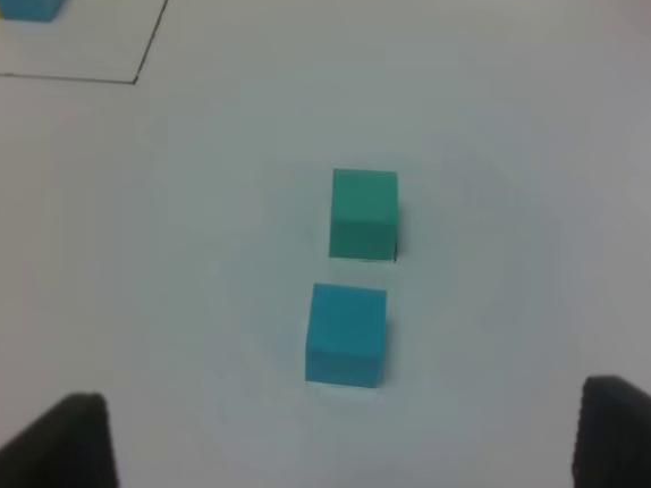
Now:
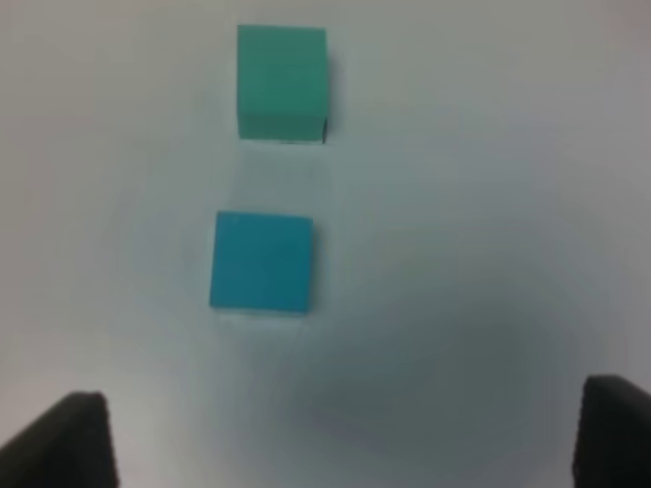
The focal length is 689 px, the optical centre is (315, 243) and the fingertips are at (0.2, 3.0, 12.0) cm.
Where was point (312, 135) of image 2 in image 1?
[386, 253]
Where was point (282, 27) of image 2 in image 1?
[365, 172]
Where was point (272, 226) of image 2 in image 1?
[356, 295]
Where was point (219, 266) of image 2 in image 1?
[315, 321]
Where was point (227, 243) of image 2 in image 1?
[321, 305]
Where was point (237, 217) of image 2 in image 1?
[329, 288]
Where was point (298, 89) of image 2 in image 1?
[376, 208]
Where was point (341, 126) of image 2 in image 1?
[409, 251]
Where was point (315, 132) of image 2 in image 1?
[389, 249]
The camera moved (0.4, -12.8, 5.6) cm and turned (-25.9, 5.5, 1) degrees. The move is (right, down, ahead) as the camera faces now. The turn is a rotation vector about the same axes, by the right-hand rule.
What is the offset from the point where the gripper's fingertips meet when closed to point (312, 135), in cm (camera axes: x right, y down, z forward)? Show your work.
In image 1: (386, 253)
Lens distortion: small
With the camera's turn undone = (386, 253) rotated by (25.9, -5.5, -1) degrees = (320, -79)
Shift in y = -79 - 135 = -214 px
Pixels from centre = -79 - 243 = -322 px
Depth = (focal length · move down - pixels from centre · move ahead) / shift = (689 · (-12.8) - (-322) · 5.6) / (-214) = (-8819.2 - (-1803.2)) / (-214) = -7016 / (-214) = 32.8 cm
Right of the camera = (x - centre x) · depth / focal length = (312 - 315) · 32.8 / 689 = -0.1 cm
Down from the camera = (y - centre y) · depth / focal length = (135 - 243) · 32.8 / 689 = -5.1 cm
Offset = (right, down, depth) - fingertips = (-0.1, -5.1, 32.8) - (0.2, 3.0, 12.0) = (-0.3, -8.1, 20.8) cm
Is that point where the fingertips would close? no
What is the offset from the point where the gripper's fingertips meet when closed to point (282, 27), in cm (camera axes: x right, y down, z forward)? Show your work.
In image 1: (365, 172)
Lens distortion: small
With the camera's turn undone = (365, 172) rotated by (25.9, -5.5, -1) degrees = (296, -184)
Shift in y = -184 - 27 = -211 px
Pixels from centre = -184 - 243 = -427 px
Depth = (focal length · move down - pixels from centre · move ahead) / shift = (689 · (-12.8) - (-427) · 5.6) / (-211) = (-8819.2 - (-2391.2)) / (-211) = -6428 / (-211) = 30.5 cm
Right of the camera = (x - centre x) · depth / focal length = (282 - 315) · 30.5 / 689 = -1.5 cm
Down from the camera = (y - centre y) · depth / focal length = (27 - 243) · 30.5 / 689 = -9.6 cm
Offset = (right, down, depth) - fingertips = (-1.5, -9.6, 30.5) - (0.2, 3.0, 12.0) = (-1.7, -12.6, 18.5) cm
Is that point where the fingertips would close? no
